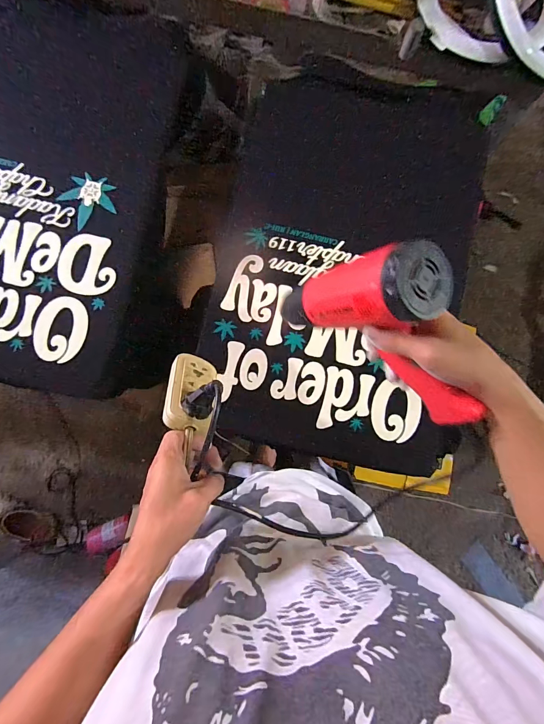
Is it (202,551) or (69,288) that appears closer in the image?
(202,551)

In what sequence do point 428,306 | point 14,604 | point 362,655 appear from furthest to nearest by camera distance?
point 14,604
point 428,306
point 362,655

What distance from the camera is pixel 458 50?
1.843 ft

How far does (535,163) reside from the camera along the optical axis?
1667 mm

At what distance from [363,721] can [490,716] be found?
6.4 cm

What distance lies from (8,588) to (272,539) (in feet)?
3.709

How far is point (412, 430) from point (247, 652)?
0.398 meters

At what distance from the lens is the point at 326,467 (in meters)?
0.621

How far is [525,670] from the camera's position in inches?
7.76

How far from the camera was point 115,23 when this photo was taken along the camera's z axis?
0.635 meters

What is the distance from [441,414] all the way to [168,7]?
83.7 centimetres

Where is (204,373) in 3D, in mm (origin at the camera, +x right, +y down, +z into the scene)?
(-88, 15, 444)

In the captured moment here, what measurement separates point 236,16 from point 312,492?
849mm

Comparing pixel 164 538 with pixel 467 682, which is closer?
pixel 467 682

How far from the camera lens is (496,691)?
0.187 metres

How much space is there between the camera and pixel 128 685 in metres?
0.231

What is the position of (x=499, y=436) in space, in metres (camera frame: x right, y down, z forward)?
(0.230, 0.075, 0.346)

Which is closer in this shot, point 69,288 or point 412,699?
point 412,699

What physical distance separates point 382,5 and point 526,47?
248 mm

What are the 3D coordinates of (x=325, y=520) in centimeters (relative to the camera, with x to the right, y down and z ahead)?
(7.0, 20.7, 44.7)

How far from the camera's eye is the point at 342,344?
0.560 m

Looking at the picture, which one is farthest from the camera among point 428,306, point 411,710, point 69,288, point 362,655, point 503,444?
point 69,288

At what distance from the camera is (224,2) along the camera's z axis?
619 millimetres
